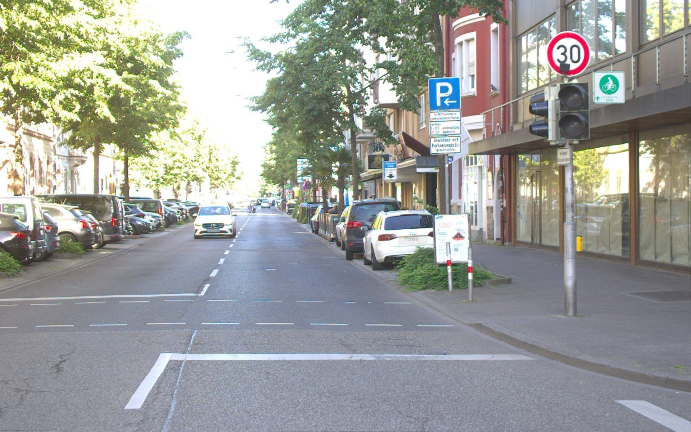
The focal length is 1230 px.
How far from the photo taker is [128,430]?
8.49 metres

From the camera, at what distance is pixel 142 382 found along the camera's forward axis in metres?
10.7

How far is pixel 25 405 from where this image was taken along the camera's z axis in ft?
31.3

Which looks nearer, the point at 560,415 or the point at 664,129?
the point at 560,415

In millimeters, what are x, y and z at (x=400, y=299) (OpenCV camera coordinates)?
(996, 1518, 21522)

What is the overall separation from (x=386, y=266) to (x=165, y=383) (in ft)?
62.8

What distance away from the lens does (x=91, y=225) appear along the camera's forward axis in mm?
39074

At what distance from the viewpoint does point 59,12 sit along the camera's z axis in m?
28.5

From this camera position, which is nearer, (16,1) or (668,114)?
(668,114)

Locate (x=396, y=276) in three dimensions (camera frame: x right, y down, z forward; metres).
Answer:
(1.20, 1.46, 27.92)

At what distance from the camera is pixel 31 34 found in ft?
92.1

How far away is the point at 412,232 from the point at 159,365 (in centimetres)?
1734

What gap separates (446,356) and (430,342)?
4.33 feet

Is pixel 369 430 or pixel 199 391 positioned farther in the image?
pixel 199 391

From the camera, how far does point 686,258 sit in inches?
905

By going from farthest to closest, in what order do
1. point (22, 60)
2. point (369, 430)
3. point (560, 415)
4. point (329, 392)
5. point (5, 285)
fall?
point (22, 60), point (5, 285), point (329, 392), point (560, 415), point (369, 430)

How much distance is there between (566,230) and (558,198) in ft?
3.51

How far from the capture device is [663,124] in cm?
2119

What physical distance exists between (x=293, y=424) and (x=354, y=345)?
17.1 ft

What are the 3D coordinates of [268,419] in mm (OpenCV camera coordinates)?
(-549, 1509, 9022)

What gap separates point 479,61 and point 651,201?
60.7 ft

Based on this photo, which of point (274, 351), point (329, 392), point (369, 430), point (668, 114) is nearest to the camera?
point (369, 430)

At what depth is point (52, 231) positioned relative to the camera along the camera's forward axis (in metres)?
32.3
